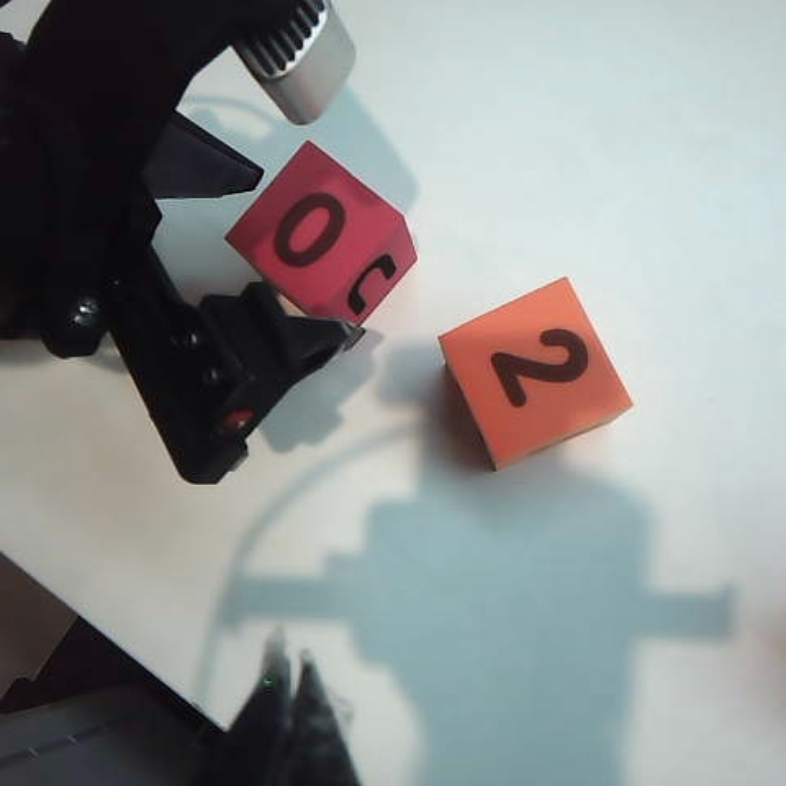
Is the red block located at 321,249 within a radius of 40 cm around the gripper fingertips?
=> yes
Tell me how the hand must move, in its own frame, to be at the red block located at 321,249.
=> left: 1.1 cm, down: 2.0 cm, forward: 20.7 cm
